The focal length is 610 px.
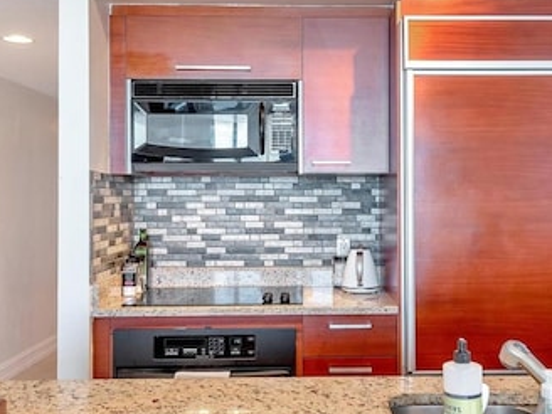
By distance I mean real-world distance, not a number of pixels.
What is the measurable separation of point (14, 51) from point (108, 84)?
1.33 m

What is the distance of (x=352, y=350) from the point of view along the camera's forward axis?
2.48 meters

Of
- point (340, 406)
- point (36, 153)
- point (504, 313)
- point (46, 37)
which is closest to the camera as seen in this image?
point (340, 406)

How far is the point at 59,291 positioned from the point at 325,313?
42.7 inches

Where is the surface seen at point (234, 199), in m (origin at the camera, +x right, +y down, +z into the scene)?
(-0.20, -0.04, 3.11)

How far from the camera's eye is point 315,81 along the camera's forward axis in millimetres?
2738

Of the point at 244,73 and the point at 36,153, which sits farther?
the point at 36,153

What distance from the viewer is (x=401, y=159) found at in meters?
2.47

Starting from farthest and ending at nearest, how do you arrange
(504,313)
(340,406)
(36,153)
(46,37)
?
(36,153) → (46,37) → (504,313) → (340,406)

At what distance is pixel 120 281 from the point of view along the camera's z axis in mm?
2875

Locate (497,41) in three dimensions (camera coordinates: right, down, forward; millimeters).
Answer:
(896, -669, 2439)

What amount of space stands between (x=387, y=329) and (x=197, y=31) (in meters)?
1.53

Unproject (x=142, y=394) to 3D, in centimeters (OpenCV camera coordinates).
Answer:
(-30, 43, 140)

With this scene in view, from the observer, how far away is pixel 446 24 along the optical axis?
246cm

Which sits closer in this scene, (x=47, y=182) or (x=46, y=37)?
(x=46, y=37)

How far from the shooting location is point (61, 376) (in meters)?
2.52

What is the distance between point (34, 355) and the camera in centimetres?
505

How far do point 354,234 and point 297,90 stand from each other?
0.80 metres

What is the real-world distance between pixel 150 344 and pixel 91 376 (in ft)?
0.90

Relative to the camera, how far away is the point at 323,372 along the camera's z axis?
2487 mm

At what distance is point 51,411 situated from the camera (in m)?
1.30

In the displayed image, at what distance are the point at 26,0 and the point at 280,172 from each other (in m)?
1.33

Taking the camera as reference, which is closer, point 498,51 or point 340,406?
point 340,406
